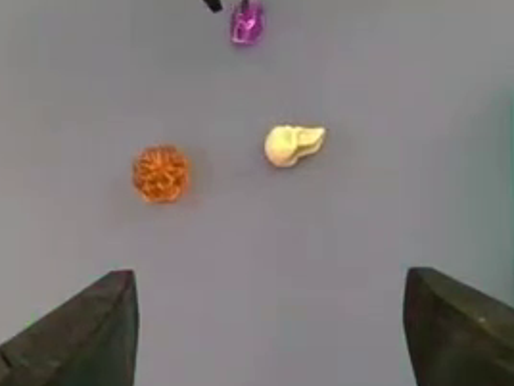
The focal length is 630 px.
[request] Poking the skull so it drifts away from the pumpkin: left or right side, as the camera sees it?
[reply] Left
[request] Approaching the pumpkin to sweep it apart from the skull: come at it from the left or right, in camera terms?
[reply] Right
